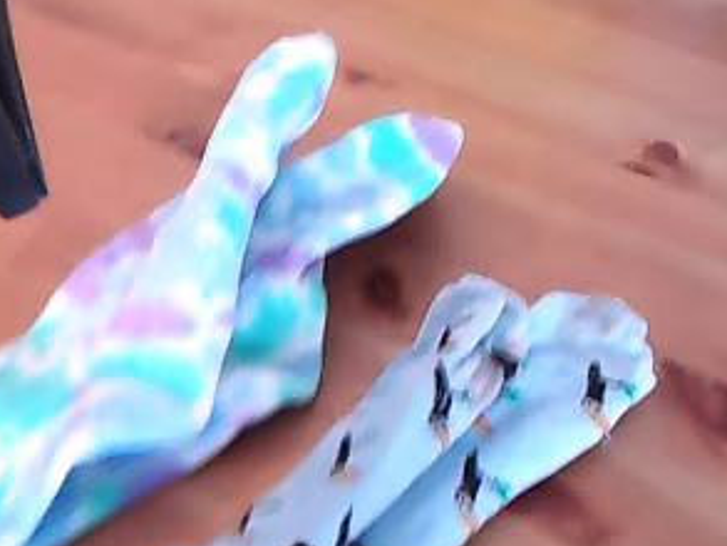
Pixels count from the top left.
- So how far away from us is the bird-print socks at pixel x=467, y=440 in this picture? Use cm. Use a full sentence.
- Looking through the camera, the bird-print socks at pixel x=467, y=440 is about 37.6 cm away.
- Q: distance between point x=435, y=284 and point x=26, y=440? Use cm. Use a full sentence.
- A straight line from point x=435, y=284 to point x=26, y=440 would be 17.2 cm long.
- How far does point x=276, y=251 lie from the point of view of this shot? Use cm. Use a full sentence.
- Seen from the camera, point x=276, y=251 lies at a depth of 42.4 cm.
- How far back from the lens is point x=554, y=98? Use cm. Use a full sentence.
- Seen from the camera, point x=554, y=98 lies at a depth of 53.7 cm.
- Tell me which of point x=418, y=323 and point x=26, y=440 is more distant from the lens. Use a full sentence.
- Of point x=418, y=323 and point x=26, y=440, the one farther from the camera is point x=418, y=323.
